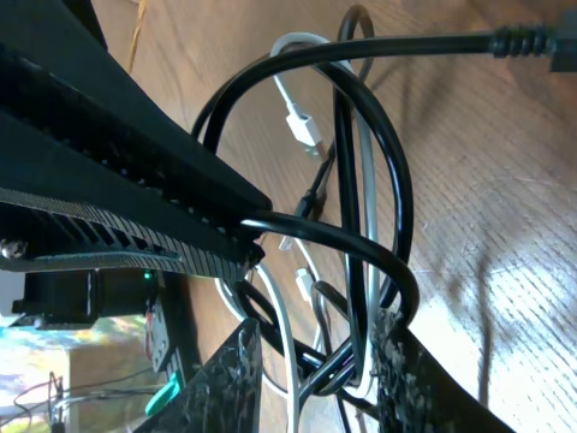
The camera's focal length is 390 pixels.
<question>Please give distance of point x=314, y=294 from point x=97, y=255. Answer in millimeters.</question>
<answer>About 168 mm.</answer>
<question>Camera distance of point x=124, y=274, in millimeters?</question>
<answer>Roughly 469 mm from the viewpoint.</answer>
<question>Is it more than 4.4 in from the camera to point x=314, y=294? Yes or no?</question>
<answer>Yes</answer>
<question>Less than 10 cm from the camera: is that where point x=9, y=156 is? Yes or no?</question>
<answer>Yes</answer>
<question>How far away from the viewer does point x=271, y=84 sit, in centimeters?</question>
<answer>The depth is 33.1 cm.</answer>
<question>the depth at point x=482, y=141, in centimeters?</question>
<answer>It's 16.7 cm away.</answer>
